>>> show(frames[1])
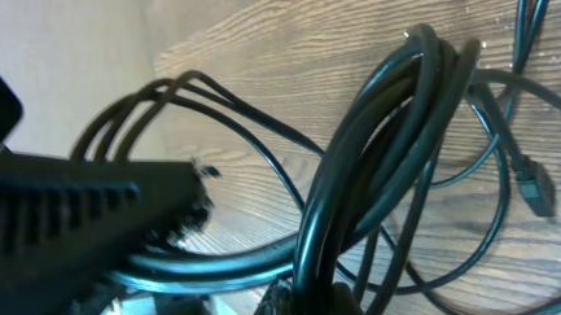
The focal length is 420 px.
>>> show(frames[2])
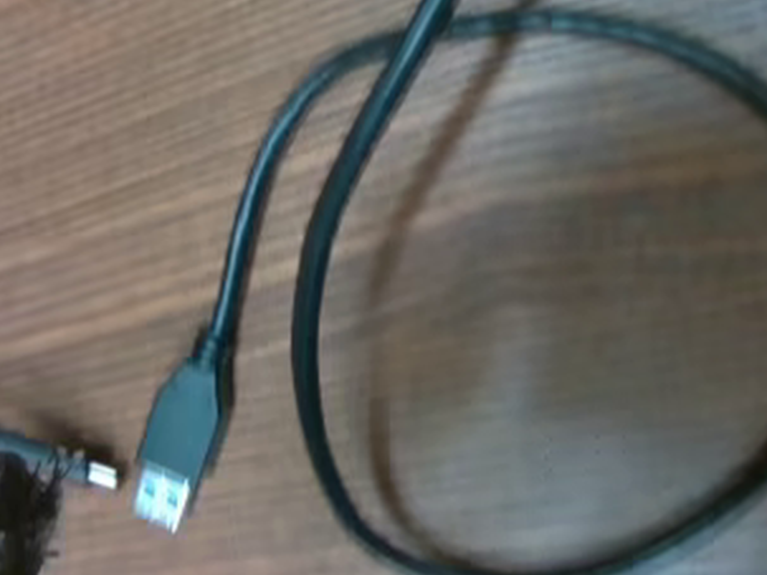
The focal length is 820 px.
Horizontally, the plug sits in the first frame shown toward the right.
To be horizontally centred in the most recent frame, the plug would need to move right.
